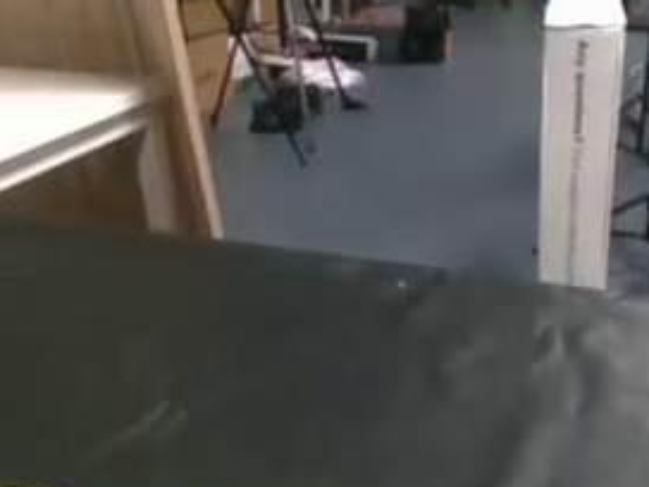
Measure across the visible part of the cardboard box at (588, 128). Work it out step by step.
True span ≈ 11.0 cm
Endpoints: (543, 127), (617, 130)
Span in the image = √((617 − 543)² + (130 − 127)²) = 74 px
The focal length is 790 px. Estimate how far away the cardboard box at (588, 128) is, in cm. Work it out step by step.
Distance = focal length × true span / span in the image = 790 × 11.0 / 74 = 117.4 cm
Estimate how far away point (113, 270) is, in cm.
66.9
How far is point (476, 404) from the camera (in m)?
0.50
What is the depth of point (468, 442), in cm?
46.4
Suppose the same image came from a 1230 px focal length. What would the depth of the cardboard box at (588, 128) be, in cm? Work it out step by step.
Distance = focal length × true span / span in the image = 1230 × 11.0 / 74 = 182.8 cm
